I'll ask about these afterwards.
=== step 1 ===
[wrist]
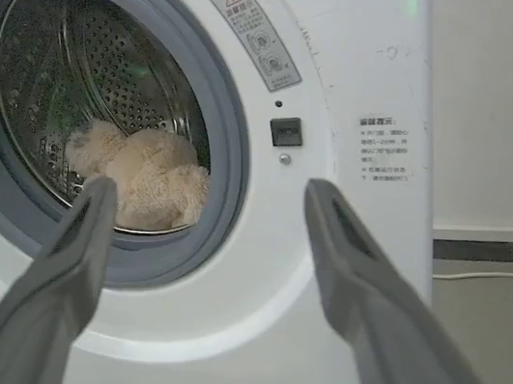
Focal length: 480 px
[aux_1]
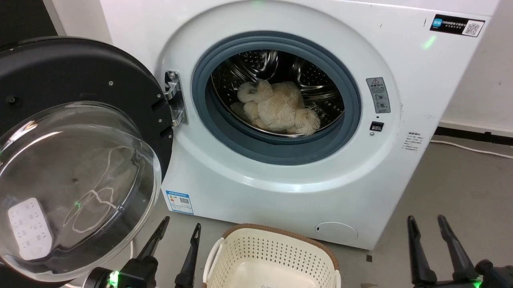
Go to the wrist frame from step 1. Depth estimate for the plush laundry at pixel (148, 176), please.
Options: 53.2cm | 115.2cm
53.2cm

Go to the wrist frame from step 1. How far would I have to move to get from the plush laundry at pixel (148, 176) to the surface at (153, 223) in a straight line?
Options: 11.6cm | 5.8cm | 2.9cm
5.8cm

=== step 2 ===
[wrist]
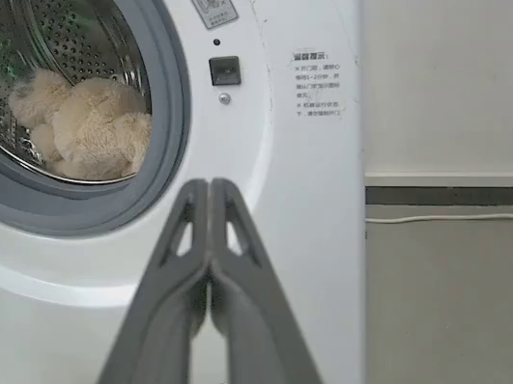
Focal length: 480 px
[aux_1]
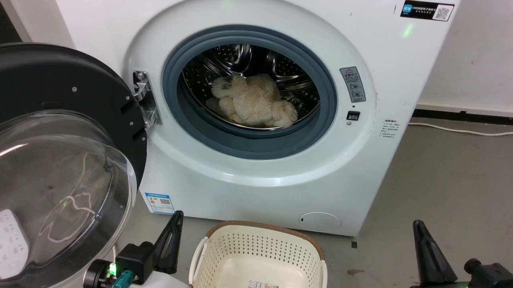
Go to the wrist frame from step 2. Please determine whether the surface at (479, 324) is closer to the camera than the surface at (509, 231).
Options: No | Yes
Yes

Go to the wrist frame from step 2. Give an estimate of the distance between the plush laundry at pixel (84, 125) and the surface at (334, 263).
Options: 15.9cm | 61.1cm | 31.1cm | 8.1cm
31.1cm

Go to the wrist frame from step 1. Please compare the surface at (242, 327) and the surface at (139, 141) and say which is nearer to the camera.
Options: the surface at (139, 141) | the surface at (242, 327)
the surface at (242, 327)

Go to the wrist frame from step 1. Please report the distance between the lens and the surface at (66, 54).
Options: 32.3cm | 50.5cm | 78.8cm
50.5cm

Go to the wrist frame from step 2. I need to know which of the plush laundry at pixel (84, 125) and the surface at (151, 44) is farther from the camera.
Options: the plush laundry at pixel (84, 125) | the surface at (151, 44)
the plush laundry at pixel (84, 125)

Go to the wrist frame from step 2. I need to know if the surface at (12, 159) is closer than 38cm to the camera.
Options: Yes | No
No

